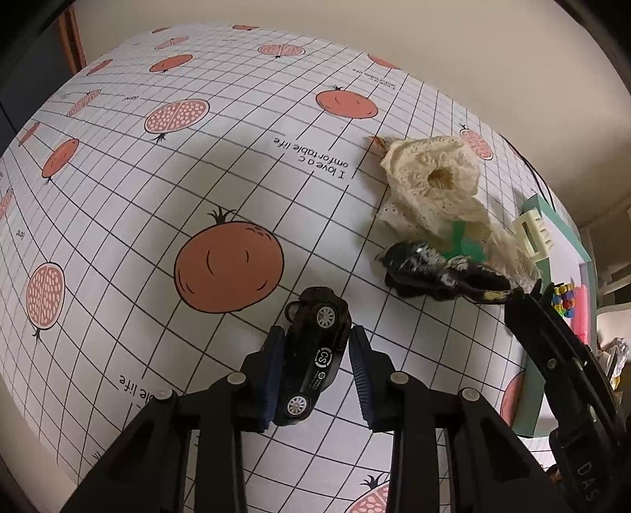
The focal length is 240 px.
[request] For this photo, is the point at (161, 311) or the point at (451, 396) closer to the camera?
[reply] The point at (451, 396), by the look of it.
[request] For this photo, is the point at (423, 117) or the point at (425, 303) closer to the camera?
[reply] The point at (425, 303), by the look of it.
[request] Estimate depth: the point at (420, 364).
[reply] I'd estimate 142 mm.
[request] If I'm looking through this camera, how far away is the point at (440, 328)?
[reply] Approximately 154 mm.
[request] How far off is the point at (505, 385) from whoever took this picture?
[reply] About 146 mm.
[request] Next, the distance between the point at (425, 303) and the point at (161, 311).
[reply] 178 mm
